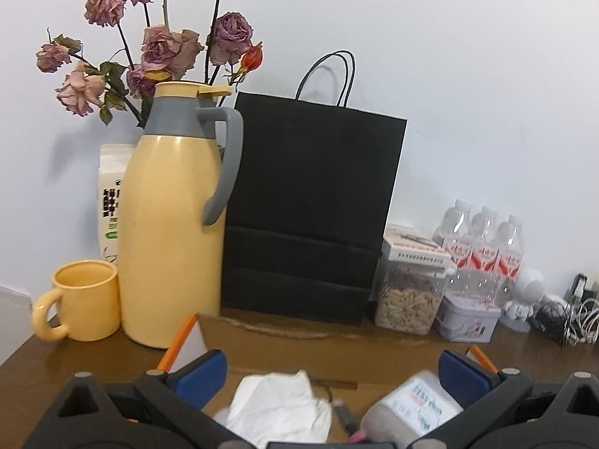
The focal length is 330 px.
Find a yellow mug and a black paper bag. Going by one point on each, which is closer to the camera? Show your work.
Yellow mug: pixel (84, 307), depth: about 31.4 cm
Black paper bag: pixel (313, 209), depth: about 47.6 cm
Comparison: 31.4 < 47.6
Closer to the camera: yellow mug
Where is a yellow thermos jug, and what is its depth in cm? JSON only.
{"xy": [173, 249], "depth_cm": 33.1}
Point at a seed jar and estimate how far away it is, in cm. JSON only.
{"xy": [409, 298], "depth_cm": 51.0}
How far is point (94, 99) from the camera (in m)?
0.306
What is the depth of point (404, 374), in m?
0.380
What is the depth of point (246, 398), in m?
0.243
